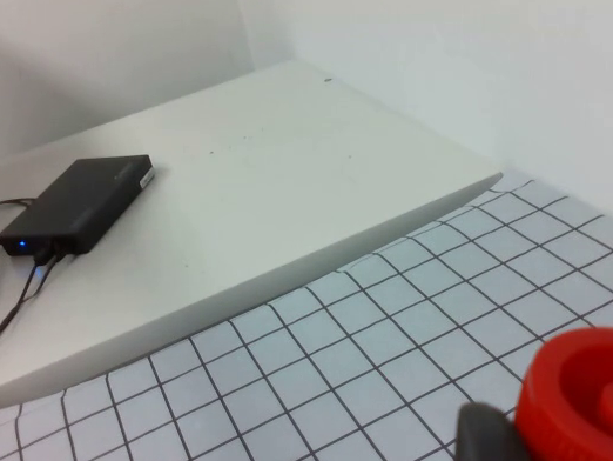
depth reading for the black box at (81, 206):
79 cm
point (563, 167) range from camera:
63 cm
est. distance the black box at (81, 206) to point (563, 167):
50 cm
farther one between point (282, 385) and point (105, 332):
Point (105, 332)
